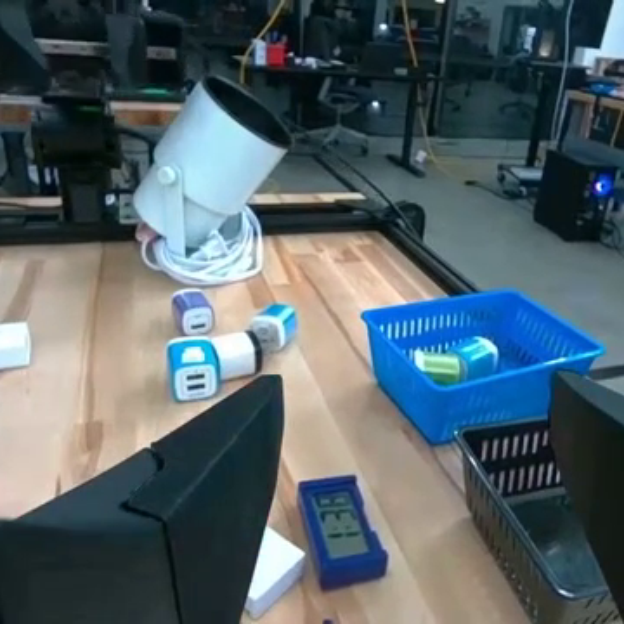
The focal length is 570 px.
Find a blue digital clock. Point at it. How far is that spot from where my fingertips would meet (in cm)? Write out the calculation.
Where the fingertips would meet: at (430, 407), depth ≈ 10.9 cm
Blue digital clock: at (349, 553), depth ≈ 29.3 cm
Forward = object depth − fingertip depth = 29.3 − 10.9 = 18.4 cm
Right of the fingertips ≈ -2.4 cm
Down from the fingertips ≈ 10.7 cm
Straight-line distance = √(forward² + right² + down²) = √(18.4² + (-2.4)² + 10.7²) = 21.4 cm
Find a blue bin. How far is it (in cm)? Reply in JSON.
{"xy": [541, 345], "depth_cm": 46.4}
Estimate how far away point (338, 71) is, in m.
4.427
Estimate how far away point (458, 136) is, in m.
5.031
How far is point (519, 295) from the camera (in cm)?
48.5
